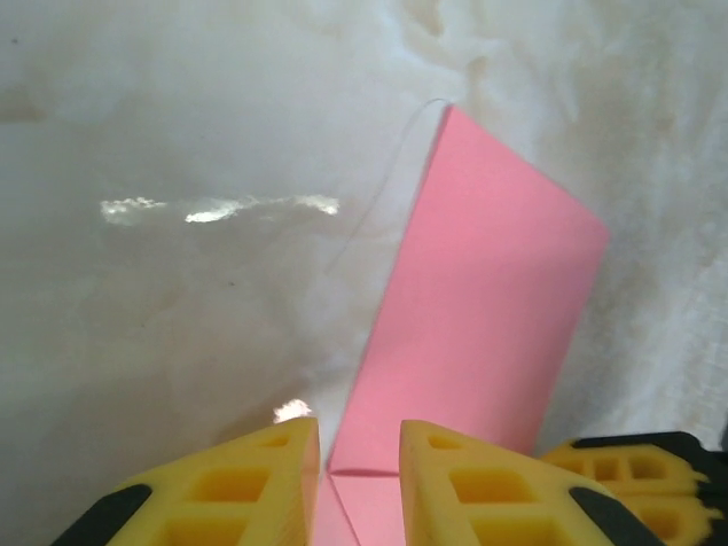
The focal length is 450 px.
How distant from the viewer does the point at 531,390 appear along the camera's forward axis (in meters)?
0.16

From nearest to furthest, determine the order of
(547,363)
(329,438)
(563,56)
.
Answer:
(329,438)
(563,56)
(547,363)

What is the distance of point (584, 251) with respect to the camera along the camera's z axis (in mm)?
170

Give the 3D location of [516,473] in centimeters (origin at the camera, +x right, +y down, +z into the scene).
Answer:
(2.4, 3.1, 6.9)

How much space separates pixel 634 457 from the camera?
141 mm

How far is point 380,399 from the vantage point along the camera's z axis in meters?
0.12

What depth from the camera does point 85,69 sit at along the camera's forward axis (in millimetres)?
65

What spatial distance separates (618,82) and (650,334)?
5.15 inches

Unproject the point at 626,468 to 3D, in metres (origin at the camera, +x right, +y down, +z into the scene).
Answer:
(0.081, 0.060, 0.138)

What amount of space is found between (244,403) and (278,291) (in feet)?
0.08

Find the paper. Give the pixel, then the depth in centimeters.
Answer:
(480, 306), 13.6 centimeters

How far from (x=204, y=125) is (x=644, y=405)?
262 millimetres

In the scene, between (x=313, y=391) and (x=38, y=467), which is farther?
(x=313, y=391)

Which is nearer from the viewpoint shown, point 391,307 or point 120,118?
point 120,118

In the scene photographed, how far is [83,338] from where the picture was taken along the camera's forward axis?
0.234 ft

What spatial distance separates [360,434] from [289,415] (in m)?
0.02

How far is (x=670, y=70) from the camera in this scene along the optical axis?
0.628 ft

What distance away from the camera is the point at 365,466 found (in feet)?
0.38
